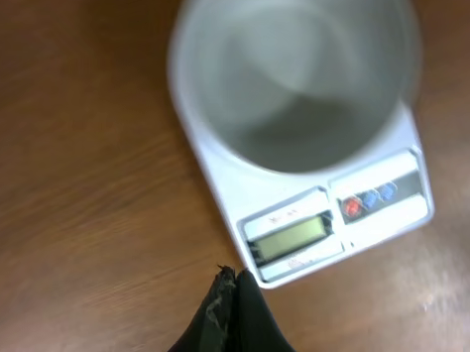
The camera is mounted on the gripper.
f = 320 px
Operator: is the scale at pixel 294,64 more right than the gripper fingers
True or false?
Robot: true
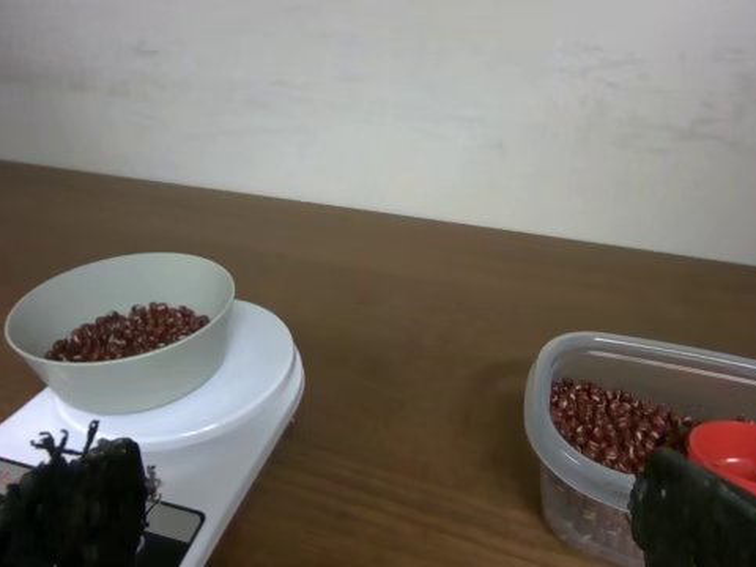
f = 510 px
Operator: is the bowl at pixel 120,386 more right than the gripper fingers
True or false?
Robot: false
